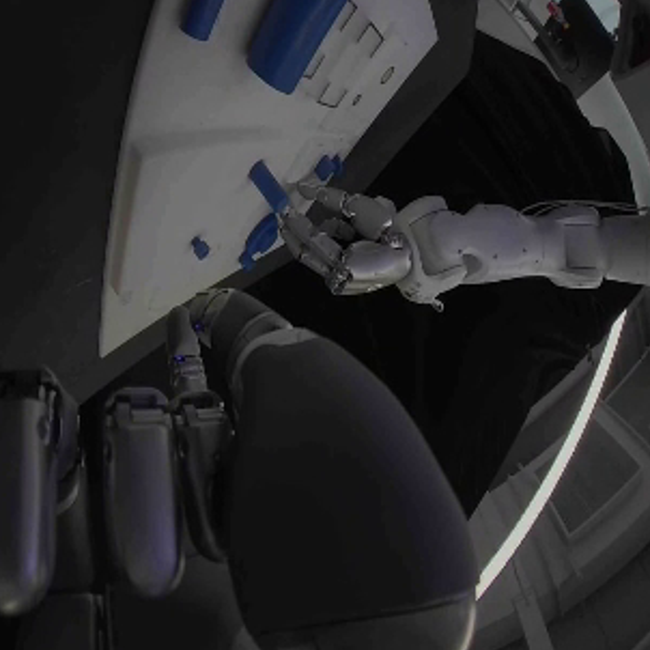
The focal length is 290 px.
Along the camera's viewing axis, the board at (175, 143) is fourteen centimetres out.
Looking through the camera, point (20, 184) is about seven centimetres away.
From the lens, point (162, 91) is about eleven centimetres away.
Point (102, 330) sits twenty-one centimetres from the camera.
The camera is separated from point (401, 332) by ninety-seven centimetres.
